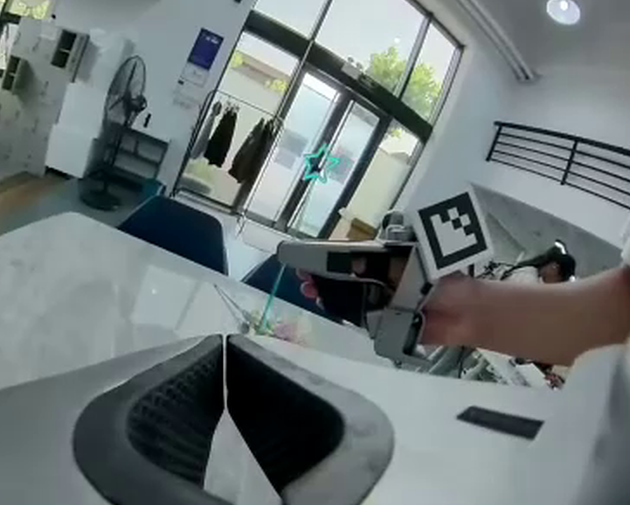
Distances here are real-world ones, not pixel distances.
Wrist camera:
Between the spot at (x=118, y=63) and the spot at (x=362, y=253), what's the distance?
About 3.706 meters.

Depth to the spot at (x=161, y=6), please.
Maybe 2.131 meters.

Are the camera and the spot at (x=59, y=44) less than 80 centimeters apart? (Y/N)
N

